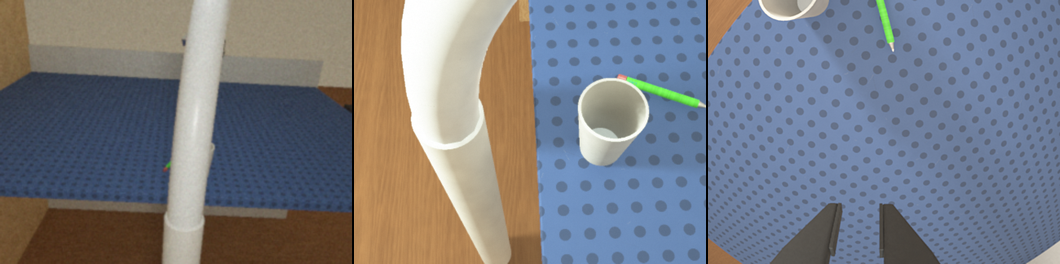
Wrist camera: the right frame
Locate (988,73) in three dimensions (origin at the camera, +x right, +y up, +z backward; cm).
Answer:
(18.0, 10.0, -34.6)

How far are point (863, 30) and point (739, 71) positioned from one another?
22.6cm

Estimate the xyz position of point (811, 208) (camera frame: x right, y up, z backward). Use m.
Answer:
(-0.159, -0.168, -0.453)

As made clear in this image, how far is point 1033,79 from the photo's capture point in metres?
0.35

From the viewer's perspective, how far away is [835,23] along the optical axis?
0.30 metres

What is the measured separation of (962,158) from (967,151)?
0.02m

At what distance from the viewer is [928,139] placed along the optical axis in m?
0.39

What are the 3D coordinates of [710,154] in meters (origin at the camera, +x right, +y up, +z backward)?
(-0.386, -0.051, -0.389)

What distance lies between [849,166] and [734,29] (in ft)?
1.07

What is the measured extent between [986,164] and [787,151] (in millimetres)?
398

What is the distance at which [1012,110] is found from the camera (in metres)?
0.38

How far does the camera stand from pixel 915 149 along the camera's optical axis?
0.40m

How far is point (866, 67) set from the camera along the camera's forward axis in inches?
13.25

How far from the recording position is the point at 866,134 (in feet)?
1.26

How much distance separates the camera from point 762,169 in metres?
0.41

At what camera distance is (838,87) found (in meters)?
0.35
